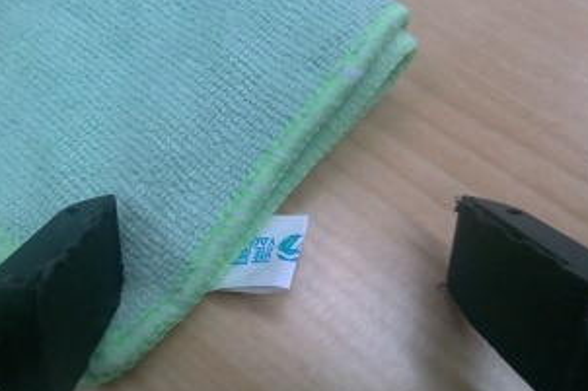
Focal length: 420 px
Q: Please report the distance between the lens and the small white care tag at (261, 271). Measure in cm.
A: Around 10 cm.
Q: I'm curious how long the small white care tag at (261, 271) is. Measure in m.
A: It's 0.02 m long.
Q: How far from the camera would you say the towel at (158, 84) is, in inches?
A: Close to 4 in.
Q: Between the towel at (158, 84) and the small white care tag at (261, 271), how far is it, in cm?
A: Straight line: 5 cm.
